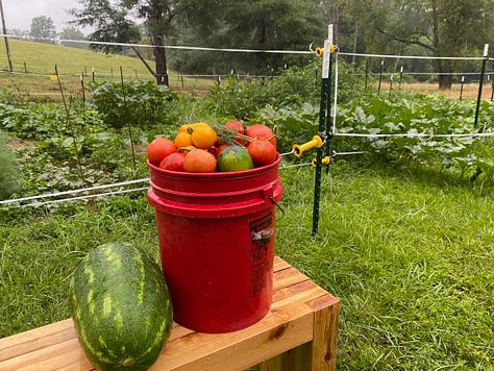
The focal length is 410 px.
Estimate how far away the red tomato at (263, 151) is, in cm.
136.6
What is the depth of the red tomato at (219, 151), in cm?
139.9
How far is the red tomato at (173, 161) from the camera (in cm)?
131.4
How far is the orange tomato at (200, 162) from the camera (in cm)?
125.9
